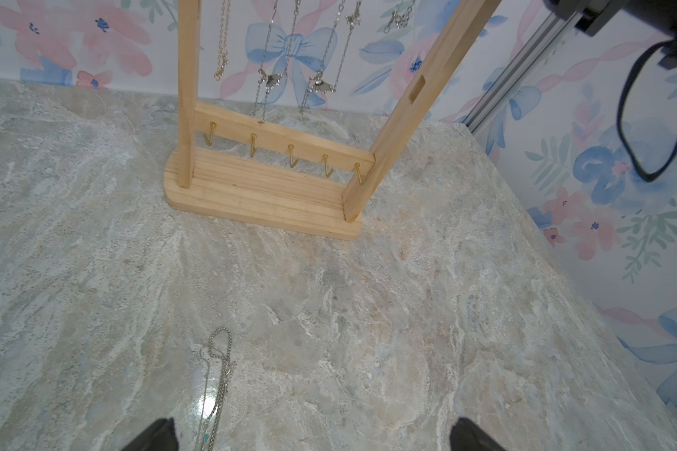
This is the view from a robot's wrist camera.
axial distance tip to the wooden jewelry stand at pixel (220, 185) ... 0.290 metres.
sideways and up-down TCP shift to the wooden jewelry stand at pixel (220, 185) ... 0.112 metres to the left, 0.010 metres up.
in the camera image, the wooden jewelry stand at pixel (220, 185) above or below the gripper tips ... Above.
